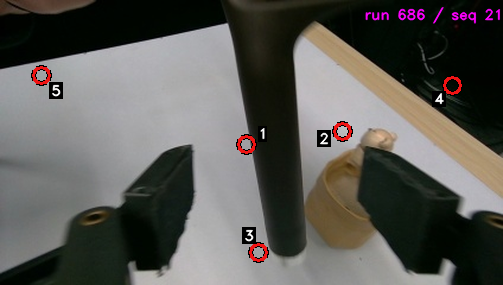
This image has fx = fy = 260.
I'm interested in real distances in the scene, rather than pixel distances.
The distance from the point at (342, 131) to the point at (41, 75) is 0.446 metres.
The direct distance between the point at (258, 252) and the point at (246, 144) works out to 0.132 metres.
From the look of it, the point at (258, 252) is 0.251 metres from the camera.
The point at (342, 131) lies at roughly 0.357 metres from the camera.
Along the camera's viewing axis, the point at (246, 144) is 0.331 metres out.
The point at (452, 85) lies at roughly 1.301 metres from the camera.
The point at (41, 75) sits 0.379 metres from the camera.
